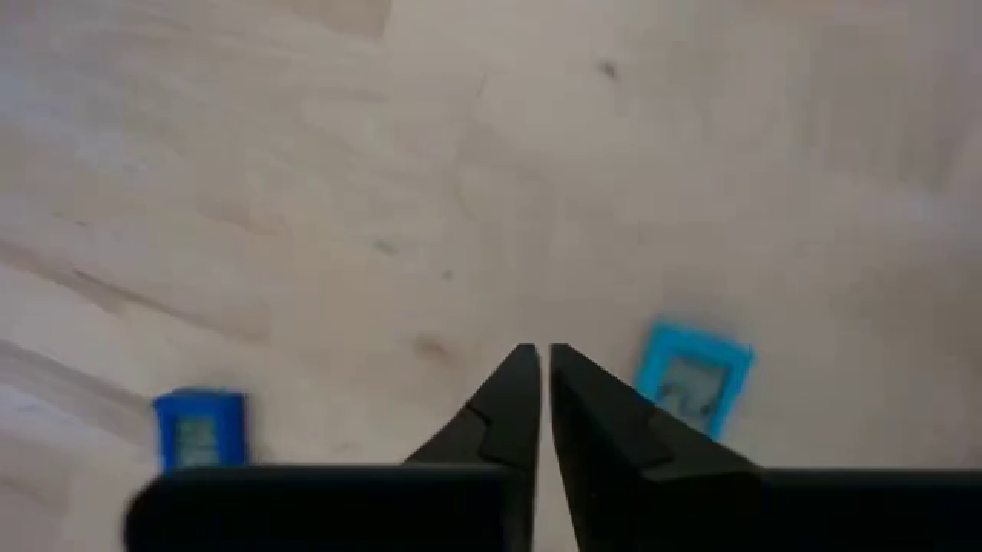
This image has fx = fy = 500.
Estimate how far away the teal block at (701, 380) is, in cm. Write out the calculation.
Actual size ≈ 3.6 cm
Edge pixels: (641, 353), (736, 396)
Size in the image = √((736 − 641)² + (396 − 353)²) = 104 px
Depth = focal length × actual size / size in the image = 500 × 3.6 / 104 = 17.3 cm
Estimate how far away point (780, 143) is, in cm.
18.2
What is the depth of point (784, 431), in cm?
18.8
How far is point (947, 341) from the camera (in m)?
0.176
